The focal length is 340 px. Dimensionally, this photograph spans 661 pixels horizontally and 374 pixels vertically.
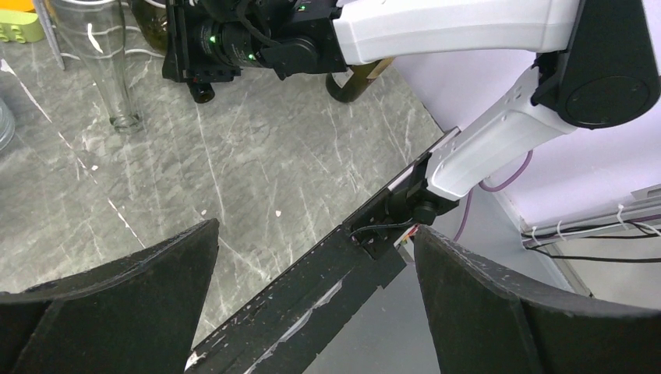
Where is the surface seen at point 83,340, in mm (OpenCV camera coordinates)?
(-49, 30, 66)

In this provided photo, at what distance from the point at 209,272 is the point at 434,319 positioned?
0.091m

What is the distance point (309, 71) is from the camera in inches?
13.62

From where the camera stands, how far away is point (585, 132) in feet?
1.933

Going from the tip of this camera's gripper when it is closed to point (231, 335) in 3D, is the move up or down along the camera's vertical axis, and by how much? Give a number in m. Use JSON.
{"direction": "down", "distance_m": 0.170}

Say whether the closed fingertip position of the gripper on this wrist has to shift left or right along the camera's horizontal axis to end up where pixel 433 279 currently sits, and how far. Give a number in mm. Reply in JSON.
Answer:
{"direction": "right", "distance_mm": 44}

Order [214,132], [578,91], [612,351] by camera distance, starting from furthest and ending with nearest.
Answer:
1. [214,132]
2. [578,91]
3. [612,351]

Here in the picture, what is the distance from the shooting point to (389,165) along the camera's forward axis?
639mm

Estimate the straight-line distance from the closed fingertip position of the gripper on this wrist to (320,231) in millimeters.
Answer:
385

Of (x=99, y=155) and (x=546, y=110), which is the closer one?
(x=546, y=110)

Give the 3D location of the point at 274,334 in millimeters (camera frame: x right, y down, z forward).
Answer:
(-73, 195, 449)

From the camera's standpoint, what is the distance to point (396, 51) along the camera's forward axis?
0.300 m

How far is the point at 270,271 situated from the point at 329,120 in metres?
0.288

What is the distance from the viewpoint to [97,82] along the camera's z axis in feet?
1.408

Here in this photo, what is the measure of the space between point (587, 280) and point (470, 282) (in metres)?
0.954

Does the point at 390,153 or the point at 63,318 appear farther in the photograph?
the point at 390,153

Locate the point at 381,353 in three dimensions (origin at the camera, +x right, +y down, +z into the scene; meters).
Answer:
(0.079, 0.249, 0.508)

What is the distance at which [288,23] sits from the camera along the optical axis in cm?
32.2

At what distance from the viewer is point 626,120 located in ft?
0.857

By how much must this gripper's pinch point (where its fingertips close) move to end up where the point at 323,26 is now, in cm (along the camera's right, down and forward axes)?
(0.1, -16.6, 15.7)

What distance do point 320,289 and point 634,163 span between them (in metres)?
0.568

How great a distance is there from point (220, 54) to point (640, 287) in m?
0.975

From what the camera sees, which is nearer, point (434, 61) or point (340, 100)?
point (340, 100)

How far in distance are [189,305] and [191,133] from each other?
0.420 metres

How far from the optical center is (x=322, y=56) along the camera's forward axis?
33.3 cm

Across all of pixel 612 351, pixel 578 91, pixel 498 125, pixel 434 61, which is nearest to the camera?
pixel 612 351

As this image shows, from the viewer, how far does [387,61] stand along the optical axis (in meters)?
0.531
